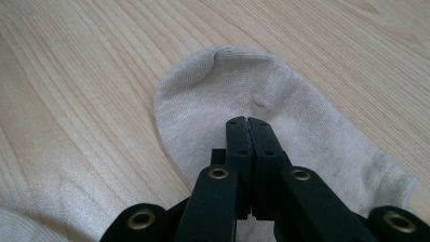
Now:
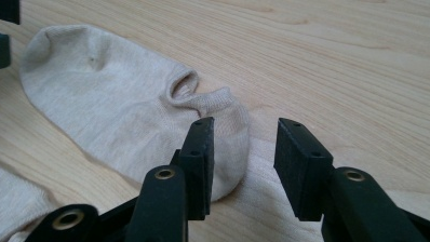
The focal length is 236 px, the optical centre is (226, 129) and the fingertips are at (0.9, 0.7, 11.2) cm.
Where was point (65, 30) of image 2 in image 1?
[242, 56]
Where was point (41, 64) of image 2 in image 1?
[185, 89]
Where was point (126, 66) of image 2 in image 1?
[305, 130]
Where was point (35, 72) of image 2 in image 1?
[174, 100]
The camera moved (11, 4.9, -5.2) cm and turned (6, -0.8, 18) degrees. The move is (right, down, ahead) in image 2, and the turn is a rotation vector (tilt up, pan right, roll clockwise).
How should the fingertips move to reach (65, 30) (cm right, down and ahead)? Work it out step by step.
Same point in image 1: (242, 56)
Lens distortion: small
Without the rotation = (242, 56) rotated by (-6, 0.8, -18) degrees = (226, 80)
Shift in x = 226 − 65 = 161 px
Pixels from centre = 226 − 226 = 0 px
Depth = (focal length × move right − pixels from centre × move ahead) ÷ shift = (236 × 11 − 0 × (-5.2)) ÷ 161 = (2596 − 0) ÷ 161 = 2596 ÷ 161 = 16.1 cm
Right of the camera = (x − centre x) × depth ÷ focal length = (65 − 226) × 16.1 ÷ 236 = -11.0 cm
Down from the camera = (y − centre y) × depth ÷ focal length = (30 − 129) × 16.1 ÷ 236 = -6.8 cm
From the fingertips = (right, down, depth) − fingertips = (-11.0, -6.8, 16.1) − (0.9, 0.7, 11.2) = (-11.9, -7.5, 4.9) cm
If I closed now, would that point be between the fingertips? no
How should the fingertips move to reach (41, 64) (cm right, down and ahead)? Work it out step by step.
Same point in image 1: (185, 89)
Lens distortion: small
Without the rotation = (185, 89) rotated by (-6, 0.8, -18) degrees = (182, 128)
Shift in x = 182 − 41 = 141 px
Pixels from centre = 182 − 226 = -44 px
Depth = (focal length × move right − pixels from centre × move ahead) ÷ shift = (236 × 11 − (-44) × (-5.2)) ÷ 141 = (2596 − 228.8) ÷ 141 = 2367.2 ÷ 141 = 16.8 cm
Right of the camera = (x − centre x) × depth ÷ focal length = (41 − 226) × 16.8 ÷ 236 = -13.2 cm
Down from the camera = (y − centre y) × depth ÷ focal length = (64 − 129) × 16.8 ÷ 236 = -4.6 cm
From the fingertips = (right, down, depth) − fingertips = (-13.2, -4.6, 16.8) − (0.9, 0.7, 11.2) = (-14.1, -5.3, 5.6) cm
If I closed now, would that point be between the fingertips? no
